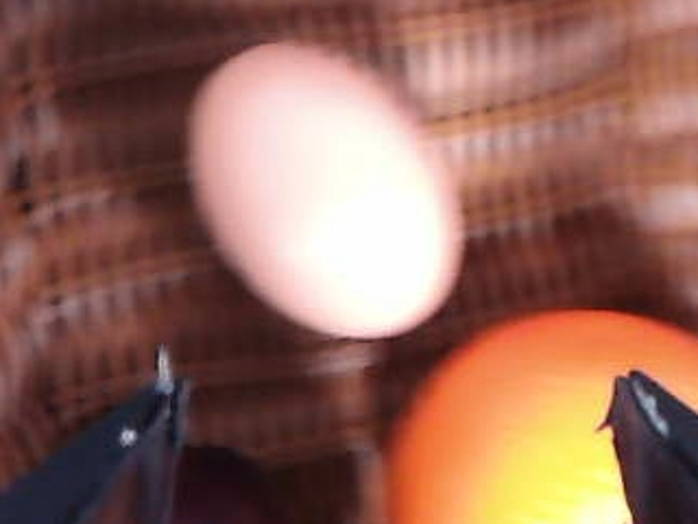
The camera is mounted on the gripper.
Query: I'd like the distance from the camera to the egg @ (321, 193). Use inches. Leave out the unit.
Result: 6.7
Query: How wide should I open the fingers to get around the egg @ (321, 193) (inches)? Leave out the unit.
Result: 1.7
